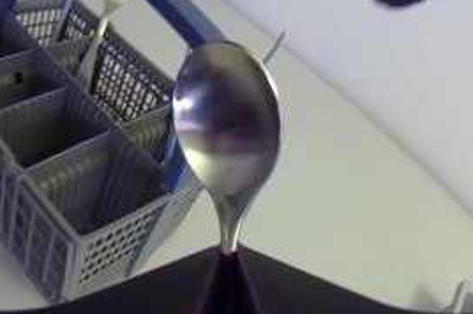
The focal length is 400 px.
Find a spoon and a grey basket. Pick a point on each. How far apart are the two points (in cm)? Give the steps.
Spoon: at (226, 110), depth ≈ 8.9 cm
Grey basket: at (7, 126), depth ≈ 23.8 cm
Gap across the image ≈ 14.9 cm
Depth gap = 23.8 - 8.9 = 14.9 cm
Distance = √(gap across the image² + depth gap²) = √(14.9² + 14.9²) = 21.1 cm
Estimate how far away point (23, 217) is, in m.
0.206
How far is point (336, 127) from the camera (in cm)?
62.4
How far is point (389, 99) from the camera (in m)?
0.691
